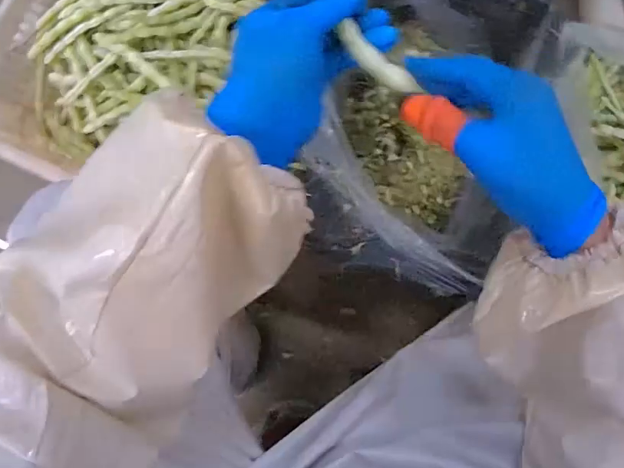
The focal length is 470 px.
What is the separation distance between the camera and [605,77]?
650mm

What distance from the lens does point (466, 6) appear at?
58.3 cm

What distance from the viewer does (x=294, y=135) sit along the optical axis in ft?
0.849

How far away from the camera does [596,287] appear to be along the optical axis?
0.202 m

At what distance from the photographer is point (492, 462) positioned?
0.344 metres

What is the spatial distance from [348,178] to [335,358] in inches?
14.52

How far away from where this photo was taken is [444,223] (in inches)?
26.18

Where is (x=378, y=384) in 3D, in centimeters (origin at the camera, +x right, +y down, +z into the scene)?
(6.3, 14.3, 42.5)

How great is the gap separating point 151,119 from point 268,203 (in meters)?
0.070

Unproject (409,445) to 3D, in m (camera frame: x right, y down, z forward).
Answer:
(0.083, 0.182, 0.368)

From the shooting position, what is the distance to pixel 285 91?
247 mm

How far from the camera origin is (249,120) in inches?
9.37

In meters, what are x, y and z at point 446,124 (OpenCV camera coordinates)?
(0.076, -0.061, 0.254)

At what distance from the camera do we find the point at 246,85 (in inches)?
9.48
